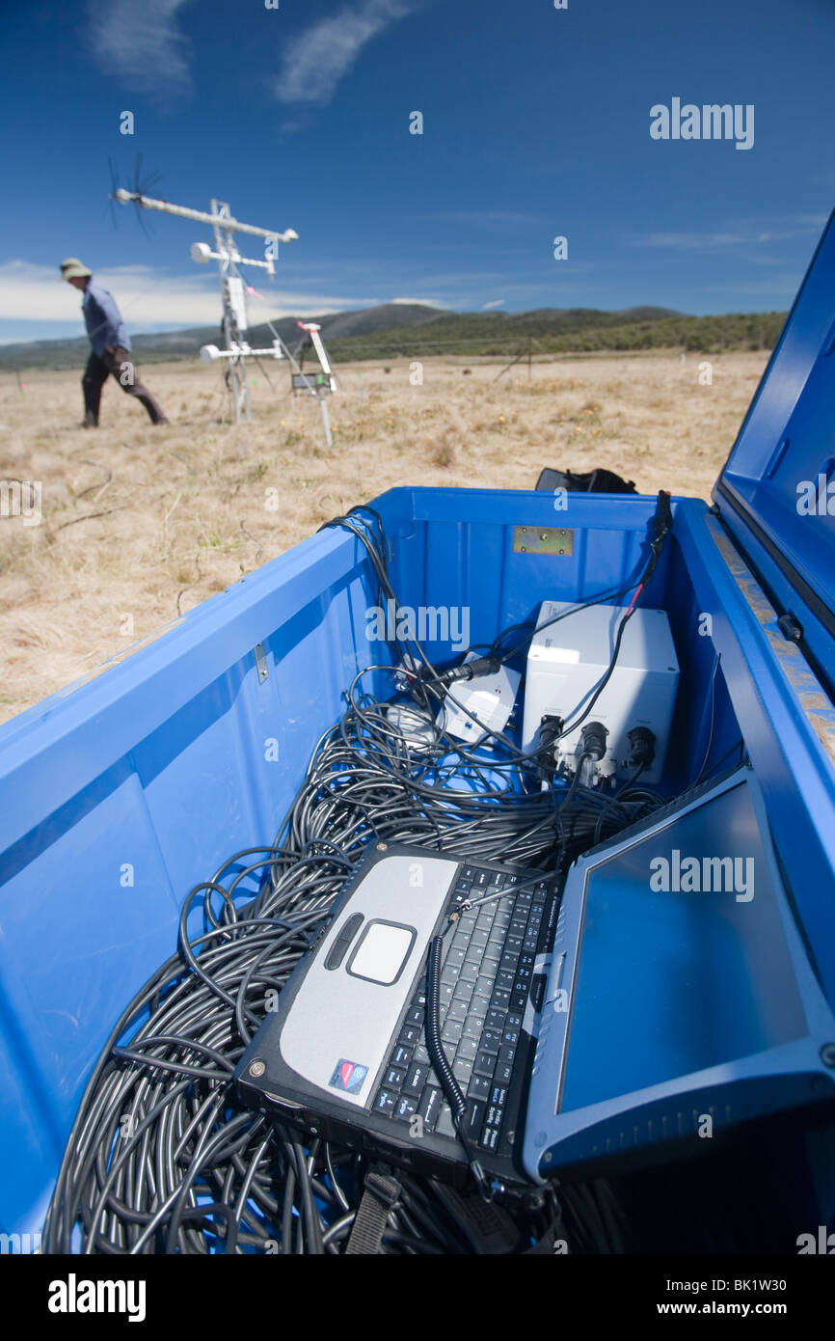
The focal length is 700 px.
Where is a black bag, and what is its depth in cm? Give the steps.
Position in the image: (584, 481)
Edges: (538, 478), (634, 484)
Size in the image = √((634 − 538)² + (484 − 478)²) = 96 px
Physical size ≈ 32.7 cm
Distance = focal length × physical size ÷ size in the image = 700 × 32.7 ÷ 96 = 238.4 cm
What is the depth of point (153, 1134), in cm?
108.5
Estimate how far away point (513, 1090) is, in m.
1.026
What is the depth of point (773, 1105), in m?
0.729
